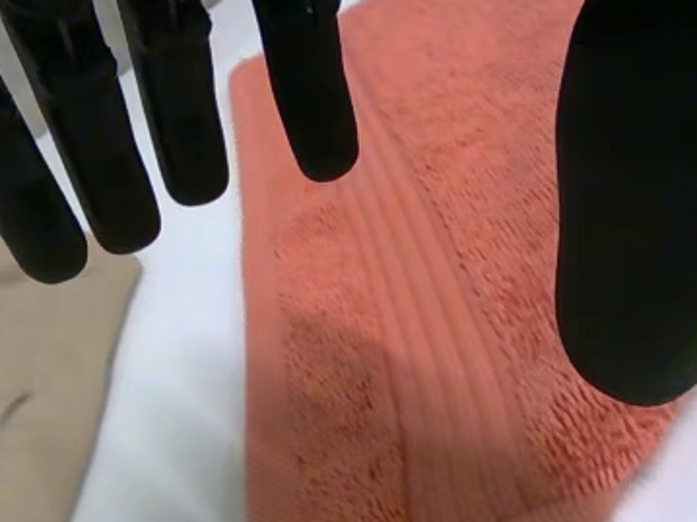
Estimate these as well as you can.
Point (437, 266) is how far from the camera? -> Depth: 249 mm.
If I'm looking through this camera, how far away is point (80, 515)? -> Depth: 232 mm.
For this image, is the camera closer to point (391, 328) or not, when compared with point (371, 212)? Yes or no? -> Yes
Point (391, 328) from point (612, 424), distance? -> Roughly 77 mm in a straight line.
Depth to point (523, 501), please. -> Around 177 mm.
